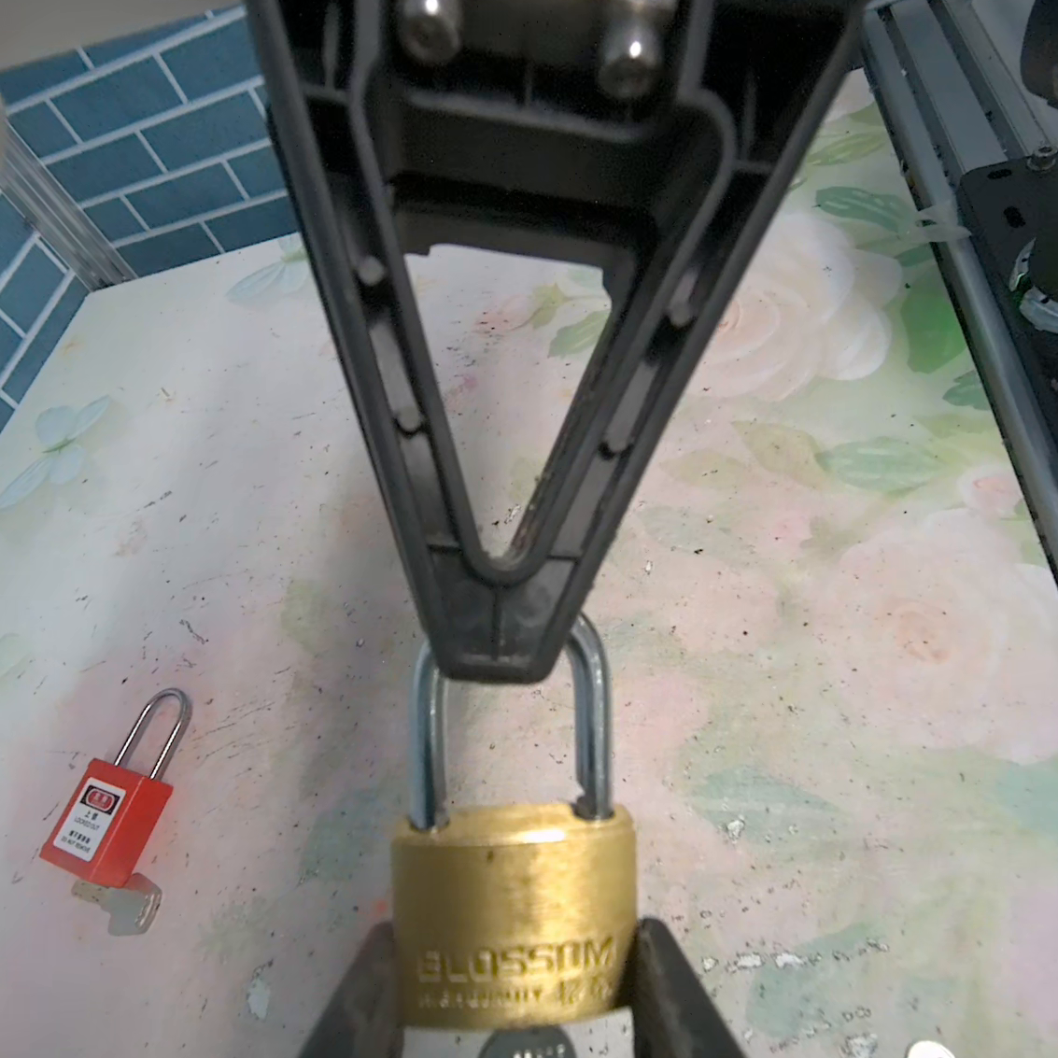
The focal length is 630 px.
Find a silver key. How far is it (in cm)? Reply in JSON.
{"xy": [130, 904], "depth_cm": 28.8}
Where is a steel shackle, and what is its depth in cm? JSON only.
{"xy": [429, 815], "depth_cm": 9.3}
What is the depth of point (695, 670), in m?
0.261
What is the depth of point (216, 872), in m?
0.283
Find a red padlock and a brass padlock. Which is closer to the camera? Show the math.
Red padlock: at (98, 834), depth ≈ 28.8 cm
Brass padlock: at (515, 881), depth ≈ 8.7 cm
Compare the depths: 8.7 < 28.8
Answer: brass padlock
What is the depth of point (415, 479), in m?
0.077
